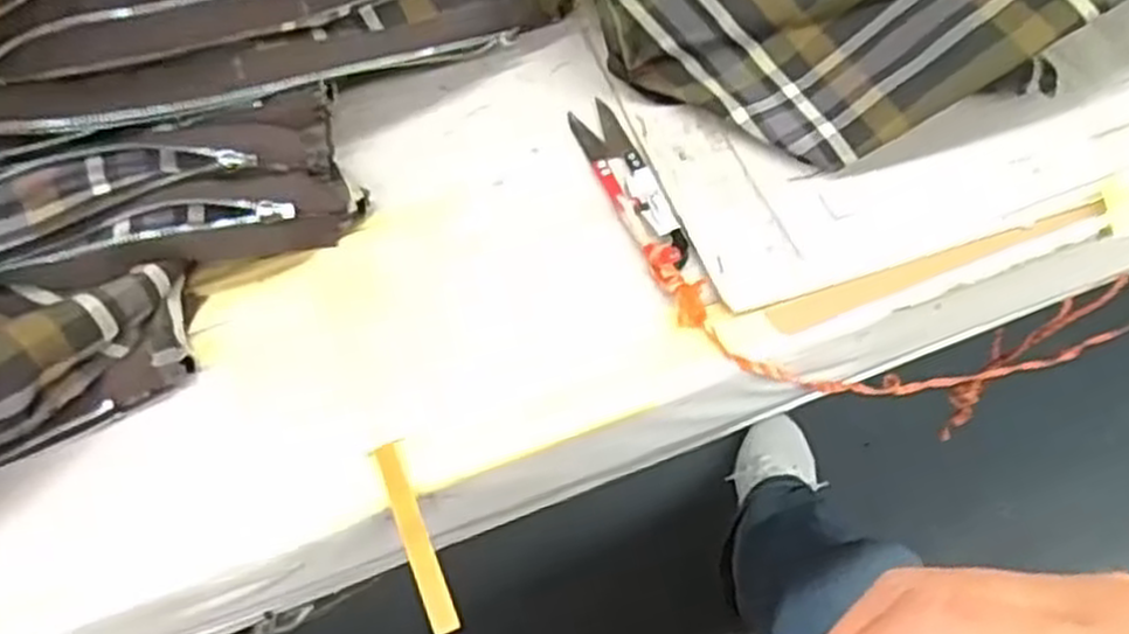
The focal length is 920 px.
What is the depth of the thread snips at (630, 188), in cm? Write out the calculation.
Opposite edges: (577, 117), (676, 265)
True size ≈ 8.2 cm
Size in the image = √((676 − 577)² + (265 − 117)²) = 178 px
Depth = focal length × true size / size in the image = 920 × 8.2 / 178 = 42.4 cm
